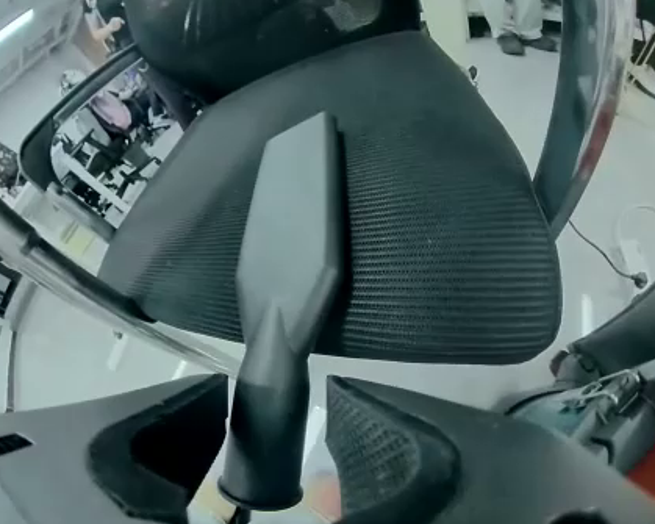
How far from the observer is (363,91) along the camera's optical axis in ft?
0.708

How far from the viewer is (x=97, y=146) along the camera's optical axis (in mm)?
1260

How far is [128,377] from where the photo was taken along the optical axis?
2.289 feet

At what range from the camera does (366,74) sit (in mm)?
235

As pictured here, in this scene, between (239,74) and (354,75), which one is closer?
(354,75)

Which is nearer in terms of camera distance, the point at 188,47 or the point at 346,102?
the point at 346,102

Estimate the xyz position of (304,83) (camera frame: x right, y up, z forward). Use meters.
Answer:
(-0.021, 0.244, 0.281)

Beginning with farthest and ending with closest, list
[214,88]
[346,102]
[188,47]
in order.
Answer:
[214,88] > [188,47] > [346,102]

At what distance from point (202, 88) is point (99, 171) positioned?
200.6 centimetres

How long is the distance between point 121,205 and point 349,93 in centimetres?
207.1

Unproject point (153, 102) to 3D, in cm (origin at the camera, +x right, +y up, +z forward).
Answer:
(-254.3, 254.1, 260.5)

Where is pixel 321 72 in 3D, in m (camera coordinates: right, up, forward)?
(0.004, 0.262, 0.281)

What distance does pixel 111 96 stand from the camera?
51.13 inches

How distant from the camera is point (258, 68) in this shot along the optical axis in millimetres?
356

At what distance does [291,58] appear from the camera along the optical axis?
0.341 metres

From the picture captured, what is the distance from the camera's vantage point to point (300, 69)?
0.320 metres

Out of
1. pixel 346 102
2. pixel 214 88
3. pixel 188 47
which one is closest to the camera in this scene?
pixel 346 102

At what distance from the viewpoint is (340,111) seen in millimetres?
209

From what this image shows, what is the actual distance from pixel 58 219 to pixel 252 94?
2800 millimetres

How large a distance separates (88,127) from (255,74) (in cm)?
214.8

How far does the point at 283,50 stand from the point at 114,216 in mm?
2455

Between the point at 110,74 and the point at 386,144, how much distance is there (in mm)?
496
